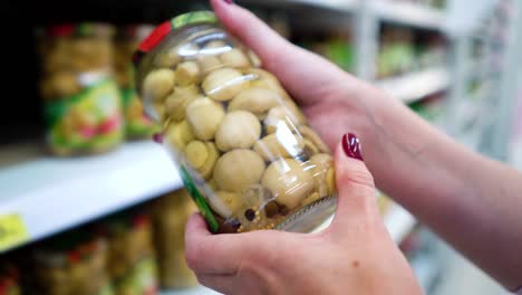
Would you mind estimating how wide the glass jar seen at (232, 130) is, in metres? Best guess: 0.079 m.
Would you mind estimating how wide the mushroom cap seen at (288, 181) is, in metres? Best guess: 0.028 m.
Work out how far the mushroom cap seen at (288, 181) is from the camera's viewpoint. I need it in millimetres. The camera is 422 mm from the mushroom cap seen at (288, 181).
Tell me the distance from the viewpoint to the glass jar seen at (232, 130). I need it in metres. Roughly 0.433 m from the viewpoint.
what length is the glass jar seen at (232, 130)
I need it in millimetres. I make the glass jar seen at (232, 130) about 151 mm.
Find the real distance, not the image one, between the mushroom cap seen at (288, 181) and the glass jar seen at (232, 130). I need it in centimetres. My estimate is 4.5 cm.
